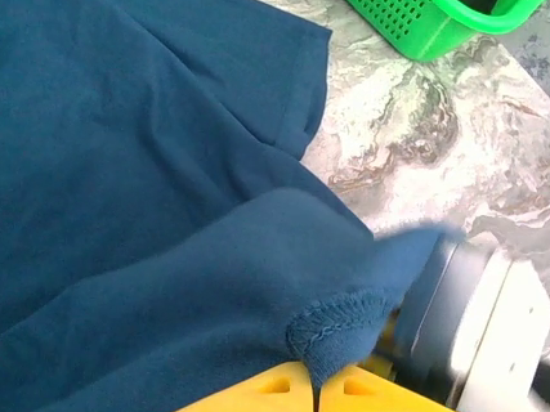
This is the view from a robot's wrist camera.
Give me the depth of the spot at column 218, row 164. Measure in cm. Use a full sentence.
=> Looking through the camera, the spot at column 218, row 164 is about 35.2 centimeters away.
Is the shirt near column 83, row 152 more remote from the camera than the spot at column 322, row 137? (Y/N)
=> N
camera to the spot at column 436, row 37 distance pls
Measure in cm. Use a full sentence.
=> The spot at column 436, row 37 has a depth from the camera of 44.7 centimeters.
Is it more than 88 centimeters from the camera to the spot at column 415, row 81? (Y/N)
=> N
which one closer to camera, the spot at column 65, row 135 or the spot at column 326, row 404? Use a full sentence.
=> Between the spot at column 65, row 135 and the spot at column 326, row 404, the lens is nearest to the spot at column 326, row 404.
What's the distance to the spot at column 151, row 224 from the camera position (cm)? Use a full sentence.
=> The spot at column 151, row 224 sits 31.8 centimeters from the camera.
